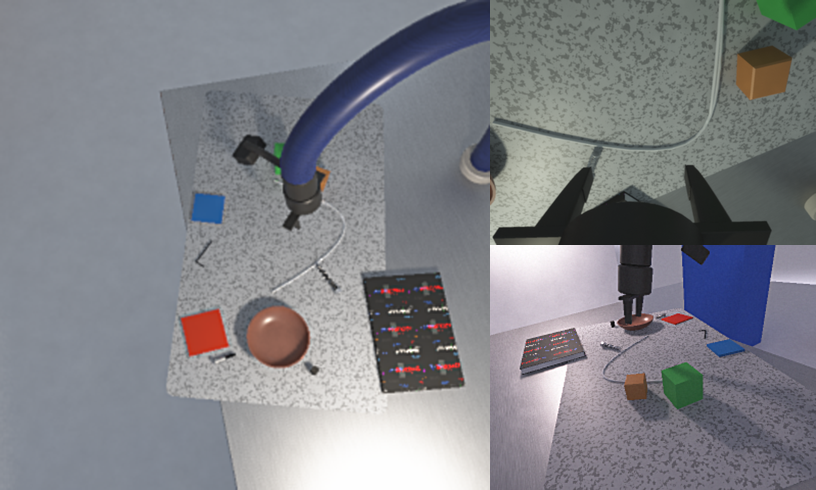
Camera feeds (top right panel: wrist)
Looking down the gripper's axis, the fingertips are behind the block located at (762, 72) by 6.7 centimeters.
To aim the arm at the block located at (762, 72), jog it 10.5 centimeters right and 5.1 centimeters up.
